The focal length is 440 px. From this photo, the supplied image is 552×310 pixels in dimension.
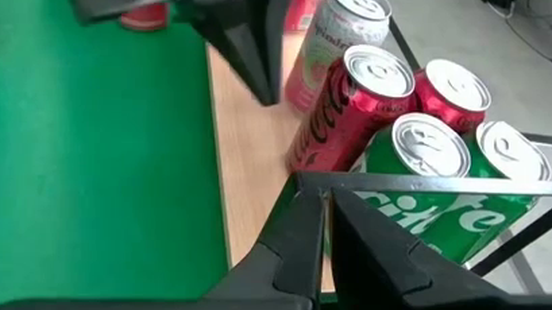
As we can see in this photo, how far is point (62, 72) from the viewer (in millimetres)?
435

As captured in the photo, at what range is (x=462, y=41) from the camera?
101.45 inches

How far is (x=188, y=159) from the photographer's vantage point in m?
0.412

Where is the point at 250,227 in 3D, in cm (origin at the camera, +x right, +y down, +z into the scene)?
(-1.9, 5.4, 33.6)

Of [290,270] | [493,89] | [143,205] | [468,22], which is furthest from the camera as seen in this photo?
[468,22]

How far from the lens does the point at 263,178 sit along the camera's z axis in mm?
369

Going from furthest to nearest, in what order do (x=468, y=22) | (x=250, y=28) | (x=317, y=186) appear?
(x=468, y=22), (x=250, y=28), (x=317, y=186)

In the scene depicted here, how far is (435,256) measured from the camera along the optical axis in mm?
70

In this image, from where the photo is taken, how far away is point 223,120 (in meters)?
0.399

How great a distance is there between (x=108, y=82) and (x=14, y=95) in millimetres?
83

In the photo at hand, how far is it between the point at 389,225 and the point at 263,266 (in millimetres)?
28

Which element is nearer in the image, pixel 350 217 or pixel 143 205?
pixel 350 217

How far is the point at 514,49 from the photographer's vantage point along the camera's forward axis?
2715 millimetres

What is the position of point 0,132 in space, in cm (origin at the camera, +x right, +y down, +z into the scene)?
(-23.2, -1.9, 37.3)

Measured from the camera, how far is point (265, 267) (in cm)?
6.7

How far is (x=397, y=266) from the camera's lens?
0.067 meters

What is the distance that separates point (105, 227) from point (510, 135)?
306 millimetres

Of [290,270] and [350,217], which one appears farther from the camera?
[350,217]

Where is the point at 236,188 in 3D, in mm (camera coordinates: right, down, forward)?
(-31, 26, 355)

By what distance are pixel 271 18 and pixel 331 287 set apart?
0.196 metres

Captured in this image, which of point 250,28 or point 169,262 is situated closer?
point 250,28

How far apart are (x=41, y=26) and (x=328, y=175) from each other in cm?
40.7

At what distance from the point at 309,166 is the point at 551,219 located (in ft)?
0.561
